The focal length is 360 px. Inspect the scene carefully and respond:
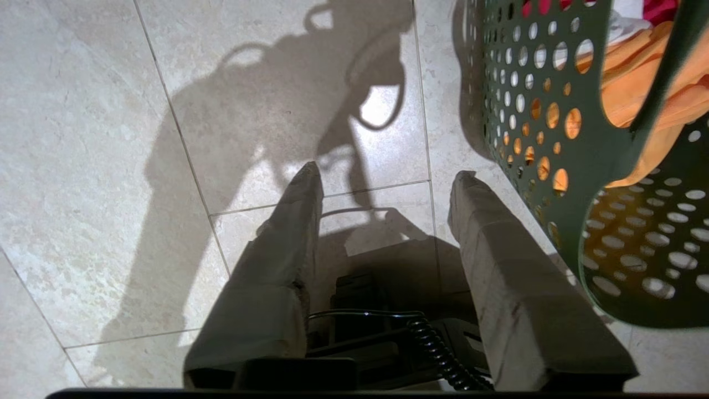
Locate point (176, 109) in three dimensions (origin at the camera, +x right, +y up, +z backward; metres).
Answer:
(-0.246, 0.125, -0.499)

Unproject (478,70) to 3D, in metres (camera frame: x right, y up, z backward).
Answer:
(0.179, 0.185, -0.514)

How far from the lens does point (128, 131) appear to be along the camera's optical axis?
0.504 meters

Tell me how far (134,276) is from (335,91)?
1.421 ft

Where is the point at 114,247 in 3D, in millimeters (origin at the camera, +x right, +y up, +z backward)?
(-371, -76, -556)

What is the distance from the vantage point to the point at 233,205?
551mm

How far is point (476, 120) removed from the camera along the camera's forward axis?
1.767 ft

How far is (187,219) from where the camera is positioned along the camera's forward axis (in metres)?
0.551

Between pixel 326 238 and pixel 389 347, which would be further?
pixel 326 238

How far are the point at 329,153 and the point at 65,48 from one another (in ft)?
1.202

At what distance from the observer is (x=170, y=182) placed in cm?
53.1

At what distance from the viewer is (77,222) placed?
0.538m

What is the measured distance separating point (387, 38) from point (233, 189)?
1.015 ft

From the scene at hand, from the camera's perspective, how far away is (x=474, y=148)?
21.72 inches

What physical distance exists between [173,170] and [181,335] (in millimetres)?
295

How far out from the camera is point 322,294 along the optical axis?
618mm

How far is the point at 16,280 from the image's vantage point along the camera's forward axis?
559 mm

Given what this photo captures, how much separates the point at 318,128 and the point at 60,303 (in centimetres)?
50.7

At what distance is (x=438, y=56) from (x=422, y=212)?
23.5 centimetres
